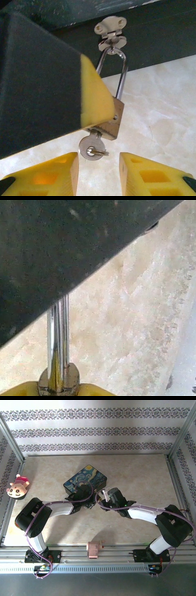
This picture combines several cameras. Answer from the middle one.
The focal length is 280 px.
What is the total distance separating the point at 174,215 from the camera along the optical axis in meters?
0.358

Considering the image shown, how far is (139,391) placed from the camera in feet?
1.367

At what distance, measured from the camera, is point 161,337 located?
0.448 m

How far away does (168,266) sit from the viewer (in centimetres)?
39.0

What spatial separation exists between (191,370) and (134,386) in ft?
0.979

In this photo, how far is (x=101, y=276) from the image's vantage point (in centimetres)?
23.3

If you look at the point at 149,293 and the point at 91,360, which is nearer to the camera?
the point at 91,360

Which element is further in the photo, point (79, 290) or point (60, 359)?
point (79, 290)

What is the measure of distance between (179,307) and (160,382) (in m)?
0.138

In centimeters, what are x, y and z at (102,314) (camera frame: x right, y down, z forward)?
(0.3, 1.5, 25.2)

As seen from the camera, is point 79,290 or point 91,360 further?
point 91,360

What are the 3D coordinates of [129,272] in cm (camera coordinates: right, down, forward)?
(2.9, -2.5, 28.1)

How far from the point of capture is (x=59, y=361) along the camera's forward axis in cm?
8.4

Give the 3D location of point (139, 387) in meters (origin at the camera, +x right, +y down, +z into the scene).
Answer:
(0.058, 0.128, 0.415)

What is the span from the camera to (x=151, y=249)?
0.318 metres

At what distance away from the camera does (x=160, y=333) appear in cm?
44.2

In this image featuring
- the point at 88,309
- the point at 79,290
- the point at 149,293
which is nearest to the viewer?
the point at 79,290

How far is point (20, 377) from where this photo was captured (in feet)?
0.563

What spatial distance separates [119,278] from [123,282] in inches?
0.41

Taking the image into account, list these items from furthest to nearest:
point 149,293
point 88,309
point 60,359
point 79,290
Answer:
point 149,293
point 88,309
point 79,290
point 60,359

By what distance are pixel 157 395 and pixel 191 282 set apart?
0.215 meters

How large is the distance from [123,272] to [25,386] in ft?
0.644

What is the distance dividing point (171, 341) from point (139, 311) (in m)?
0.210
